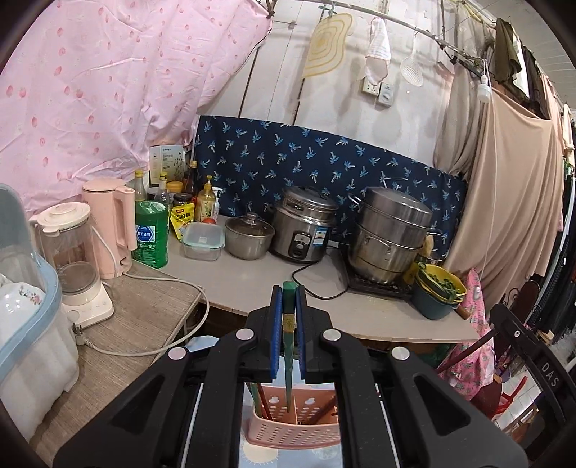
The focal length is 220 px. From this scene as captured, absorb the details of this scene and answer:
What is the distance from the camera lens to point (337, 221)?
3.535ft

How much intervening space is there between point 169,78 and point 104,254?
26.20 inches

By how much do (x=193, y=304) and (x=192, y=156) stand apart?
2.700ft

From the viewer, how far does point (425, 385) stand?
45 millimetres

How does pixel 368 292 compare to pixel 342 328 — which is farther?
pixel 368 292

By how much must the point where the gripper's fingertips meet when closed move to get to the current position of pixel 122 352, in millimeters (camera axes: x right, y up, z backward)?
(-314, -190, -152)

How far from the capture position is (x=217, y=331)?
59.6 cm

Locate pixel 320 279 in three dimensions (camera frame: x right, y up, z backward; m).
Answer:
(0.116, -0.167, -0.793)

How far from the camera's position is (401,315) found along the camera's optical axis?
67.4 cm

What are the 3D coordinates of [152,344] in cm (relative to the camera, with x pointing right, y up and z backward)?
(-26.6, -21.8, -33.3)

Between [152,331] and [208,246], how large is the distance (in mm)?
361

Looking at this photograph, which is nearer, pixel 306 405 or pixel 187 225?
pixel 306 405

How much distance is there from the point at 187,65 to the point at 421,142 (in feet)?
3.951

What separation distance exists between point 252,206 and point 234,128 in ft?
1.325

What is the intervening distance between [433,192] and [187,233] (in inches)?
44.98

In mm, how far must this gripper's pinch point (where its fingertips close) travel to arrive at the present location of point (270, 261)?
707

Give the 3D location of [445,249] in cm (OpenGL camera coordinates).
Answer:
(80.7, -8.3, -93.2)

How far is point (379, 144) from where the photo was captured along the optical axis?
3.340 ft

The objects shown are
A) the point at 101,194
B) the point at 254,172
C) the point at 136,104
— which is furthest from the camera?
the point at 254,172

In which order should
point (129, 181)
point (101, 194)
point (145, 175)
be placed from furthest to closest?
1. point (145, 175)
2. point (129, 181)
3. point (101, 194)

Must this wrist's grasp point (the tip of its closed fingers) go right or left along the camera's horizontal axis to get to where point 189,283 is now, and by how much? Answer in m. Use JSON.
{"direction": "left", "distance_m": 0.265}

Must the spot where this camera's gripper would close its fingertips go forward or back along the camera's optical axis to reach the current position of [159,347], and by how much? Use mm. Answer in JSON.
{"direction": "forward", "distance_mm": 202}

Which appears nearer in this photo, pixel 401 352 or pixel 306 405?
pixel 401 352

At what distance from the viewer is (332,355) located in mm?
69

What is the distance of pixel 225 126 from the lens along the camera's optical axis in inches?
37.20

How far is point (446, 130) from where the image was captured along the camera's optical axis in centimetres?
89.5

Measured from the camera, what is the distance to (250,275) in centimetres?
70.9
